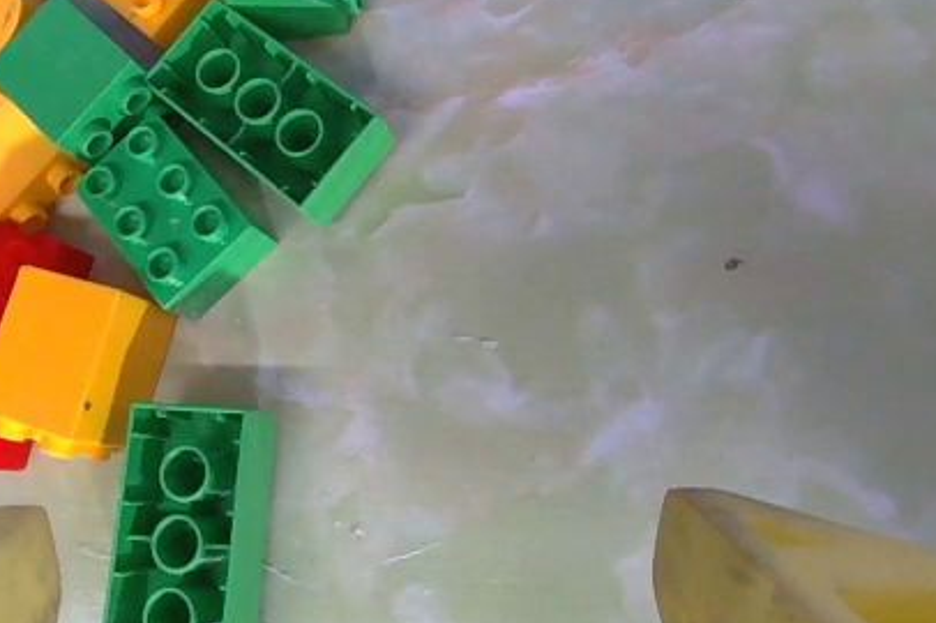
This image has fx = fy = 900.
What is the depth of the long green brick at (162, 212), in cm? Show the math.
Physical size ≈ 5.2 cm
Edges: (107, 152), (232, 288)
Size in pixels = √((232 − 107)² + (288 − 152)²) = 185 px
Distance = focal length × physical size ÷ size in pixels = 900 × 5.2 ÷ 185 = 25.3 cm
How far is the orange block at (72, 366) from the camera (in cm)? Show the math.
Physical size ≈ 4.3 cm
Edges: (43, 452), (101, 286)
Size in pixels = √((101 − 43)² + (452 − 286)²) = 176 px
Distance = focal length × physical size ÷ size in pixels = 900 × 4.3 ÷ 176 = 22.0 cm
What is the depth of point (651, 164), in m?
0.23
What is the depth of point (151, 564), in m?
0.22
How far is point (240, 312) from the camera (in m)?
0.25
